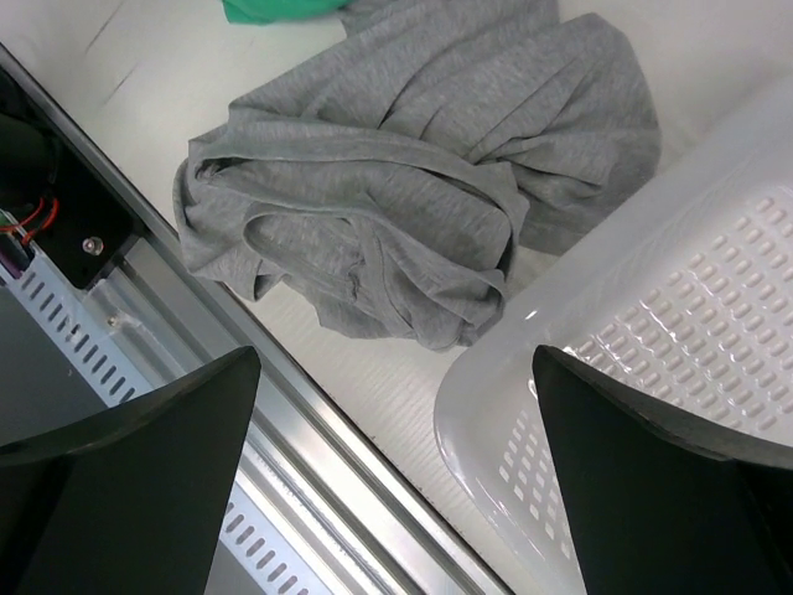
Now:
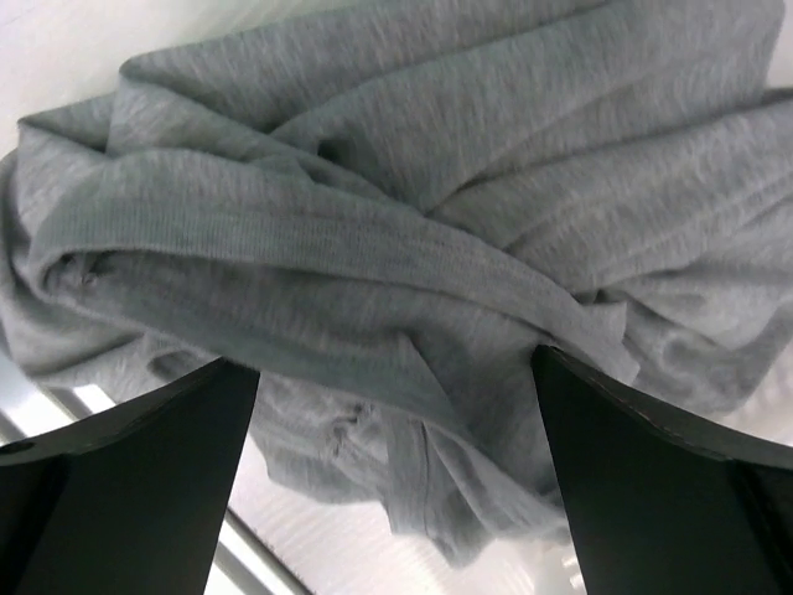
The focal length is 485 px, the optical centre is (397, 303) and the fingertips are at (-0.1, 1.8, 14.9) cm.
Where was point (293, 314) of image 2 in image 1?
[307, 189]
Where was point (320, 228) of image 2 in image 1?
[313, 142]
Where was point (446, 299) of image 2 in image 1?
[378, 163]
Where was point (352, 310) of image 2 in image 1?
[334, 180]
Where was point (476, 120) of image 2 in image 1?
[384, 77]
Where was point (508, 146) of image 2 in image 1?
[401, 84]
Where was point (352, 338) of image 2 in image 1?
[336, 195]
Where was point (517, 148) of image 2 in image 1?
[409, 84]
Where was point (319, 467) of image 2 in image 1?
[347, 309]
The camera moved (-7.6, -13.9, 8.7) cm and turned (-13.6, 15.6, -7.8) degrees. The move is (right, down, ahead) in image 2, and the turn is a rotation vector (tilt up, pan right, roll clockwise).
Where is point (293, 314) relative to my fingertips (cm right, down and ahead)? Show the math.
Match in image 1: (307, 189)
Lens distortion: small
With the camera's turn undone = (307, 189) rotated by (13.6, -15.6, 7.8) degrees = (171, 15)
Parallax in y = 15 - 314 = -299 px
Pixels from centre = 15 - 303 = -288 px
Depth = (focal length * move down - pixels from centre * move ahead) / parallax = (485 * (-13.9) - (-288) * 8.7) / (-299) = (-6741.5 - (-2505.6)) / (-299) = -4235.9 / (-299) = 14.2 cm
Right of the camera = (x - centre x) * depth / focal length = (293 - 397) * 14.2 / 485 = -3.0 cm
Down from the camera = (y - centre y) * depth / focal length = (314 - 303) * 14.2 / 485 = 0.3 cm
From the fingertips = (right, down, depth) - fingertips = (-3.0, 0.3, 14.2) - (-0.1, 1.8, 14.9) = (-2.9, -1.5, -0.7) cm
Would closing now pinch that exact spot? maybe
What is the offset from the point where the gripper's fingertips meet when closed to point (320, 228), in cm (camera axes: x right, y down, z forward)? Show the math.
Match in image 1: (313, 142)
Lens distortion: small
With the camera's turn undone = (313, 142) rotated by (13.6, -15.6, 7.8) degrees = (183, -46)
Parallax in y = -46 - 228 = -274 px
Pixels from centre = -46 - 303 = -349 px
Depth = (focal length * move down - pixels from centre * move ahead) / parallax = (485 * (-13.9) - (-349) * 8.7) / (-274) = (-6741.5 - (-3036.3)) / (-274) = -3705.2 / (-274) = 13.5 cm
Right of the camera = (x - centre x) * depth / focal length = (320 - 397) * 13.5 / 485 = -2.1 cm
Down from the camera = (y - centre y) * depth / focal length = (228 - 303) * 13.5 / 485 = -2.1 cm
From the fingertips = (right, down, depth) - fingertips = (-2.1, -2.1, 13.5) - (-0.1, 1.8, 14.9) = (-2.0, -3.9, -1.4) cm
Would closing now pinch that exact spot? no
